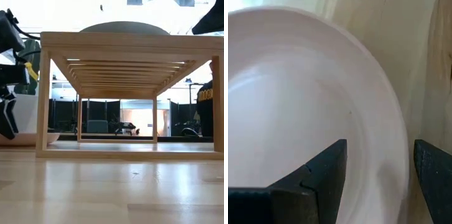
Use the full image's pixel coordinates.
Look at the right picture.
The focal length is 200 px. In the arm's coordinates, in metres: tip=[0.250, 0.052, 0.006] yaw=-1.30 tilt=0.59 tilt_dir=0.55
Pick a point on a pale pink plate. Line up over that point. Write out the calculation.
Pale pink plate: at (271, 112)
Going straight down, the gripper lands at: (385, 149)
Error right in the picture: about -0.080 m
Error up in the picture: about 0.027 m
Picture right, in the arm's axes = (cos(yaw), sin(yaw)) = (cos(-1.30), sin(-1.30)) = (0.267, -0.964)
Picture up, in the arm's axes = (-sin(yaw), cos(yaw)) = (0.964, 0.267)
Move = error right * picture right + error up * picture up = -0.080 * (0.267, -0.964) + 0.027 * (0.964, 0.267) = (0.005, 0.084) m
New position = tip + move = (0.250, 0.052) + (0.005, 0.084) = (0.255, 0.136) m
Distance to move = sqrt(0.005^2 + 0.084^2) = 0.084 m
Lined up before the move (within 0.02 m)? 0.084 >= 0.02, so no
